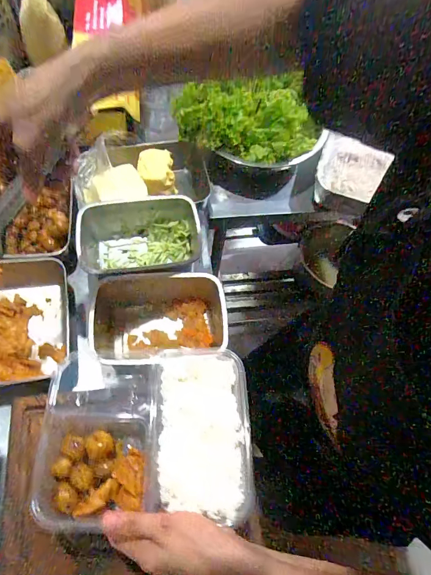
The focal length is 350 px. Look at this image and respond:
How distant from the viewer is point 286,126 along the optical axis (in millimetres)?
650

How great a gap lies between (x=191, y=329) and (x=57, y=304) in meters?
0.222

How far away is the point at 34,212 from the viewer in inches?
23.50

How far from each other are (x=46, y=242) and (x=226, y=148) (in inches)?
13.46

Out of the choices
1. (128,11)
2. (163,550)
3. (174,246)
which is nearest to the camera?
(163,550)

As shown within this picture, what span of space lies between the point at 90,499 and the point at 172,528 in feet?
0.338

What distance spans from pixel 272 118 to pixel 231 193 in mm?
136

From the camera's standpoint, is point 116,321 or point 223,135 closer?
point 116,321

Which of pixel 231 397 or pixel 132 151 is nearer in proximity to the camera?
pixel 231 397

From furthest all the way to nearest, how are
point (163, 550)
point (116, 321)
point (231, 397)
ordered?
point (116, 321), point (231, 397), point (163, 550)

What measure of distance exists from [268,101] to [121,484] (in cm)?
61.8

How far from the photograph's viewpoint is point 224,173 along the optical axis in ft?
2.179

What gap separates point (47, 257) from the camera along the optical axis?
0.533m

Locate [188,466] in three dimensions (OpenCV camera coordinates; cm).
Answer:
(-2.7, 18.1, 32.3)

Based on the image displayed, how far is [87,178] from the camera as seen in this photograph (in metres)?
0.613

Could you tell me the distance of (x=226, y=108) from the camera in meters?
0.624

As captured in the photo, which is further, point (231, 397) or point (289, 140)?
point (289, 140)

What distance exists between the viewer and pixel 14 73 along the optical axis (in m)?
0.643

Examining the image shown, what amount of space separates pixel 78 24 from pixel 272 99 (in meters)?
0.594

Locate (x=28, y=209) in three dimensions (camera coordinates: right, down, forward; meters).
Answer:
(-0.322, -0.127, 0.594)

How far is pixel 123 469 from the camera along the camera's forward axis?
13.00 inches

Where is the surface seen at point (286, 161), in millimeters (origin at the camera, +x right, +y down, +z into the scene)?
(120, -212, 653)

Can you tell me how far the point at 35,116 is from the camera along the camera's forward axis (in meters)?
0.678
